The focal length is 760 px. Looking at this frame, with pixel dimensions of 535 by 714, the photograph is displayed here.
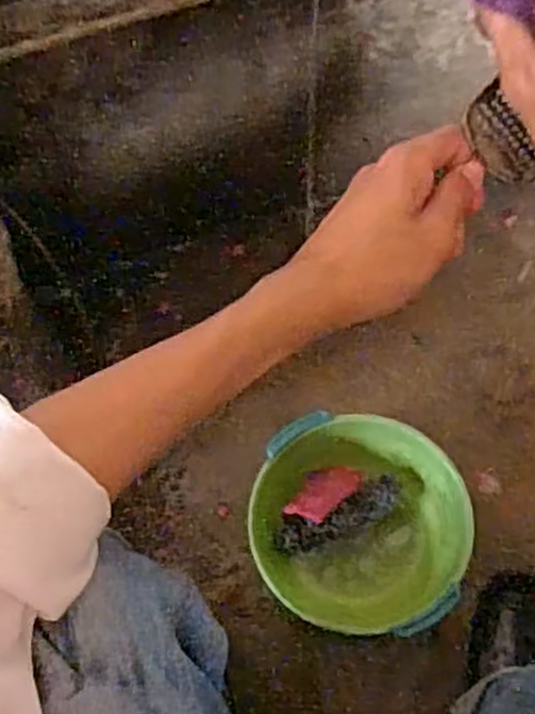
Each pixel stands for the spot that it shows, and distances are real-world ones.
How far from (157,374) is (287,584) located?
1.485 ft

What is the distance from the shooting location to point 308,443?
2.417ft

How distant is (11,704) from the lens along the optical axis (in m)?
0.264

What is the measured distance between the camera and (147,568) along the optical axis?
32.6 cm

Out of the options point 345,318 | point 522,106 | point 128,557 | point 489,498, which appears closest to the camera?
point 128,557

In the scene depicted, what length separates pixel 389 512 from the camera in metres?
0.756

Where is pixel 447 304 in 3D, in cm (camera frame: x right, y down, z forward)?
(20.5, -5.7, 87.8)

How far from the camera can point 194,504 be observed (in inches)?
31.27

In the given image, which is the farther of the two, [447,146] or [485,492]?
[485,492]

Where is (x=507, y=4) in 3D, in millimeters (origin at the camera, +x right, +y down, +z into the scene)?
(121, -175, 407)

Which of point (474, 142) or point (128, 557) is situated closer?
point (128, 557)

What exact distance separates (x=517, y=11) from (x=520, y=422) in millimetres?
517

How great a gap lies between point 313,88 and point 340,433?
0.334m

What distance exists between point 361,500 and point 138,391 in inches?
18.72

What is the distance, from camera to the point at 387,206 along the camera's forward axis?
385 millimetres

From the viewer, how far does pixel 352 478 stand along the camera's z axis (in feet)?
2.463

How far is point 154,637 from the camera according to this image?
1.036 feet

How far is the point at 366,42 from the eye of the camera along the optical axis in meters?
0.748

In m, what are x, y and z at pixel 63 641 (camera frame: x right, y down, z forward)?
(-0.081, 0.112, 0.287)

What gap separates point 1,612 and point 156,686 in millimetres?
85

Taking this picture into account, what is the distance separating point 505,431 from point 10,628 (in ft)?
2.215

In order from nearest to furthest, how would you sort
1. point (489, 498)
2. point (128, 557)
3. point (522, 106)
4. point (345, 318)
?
point (128, 557)
point (345, 318)
point (522, 106)
point (489, 498)

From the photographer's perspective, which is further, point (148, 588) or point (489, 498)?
point (489, 498)
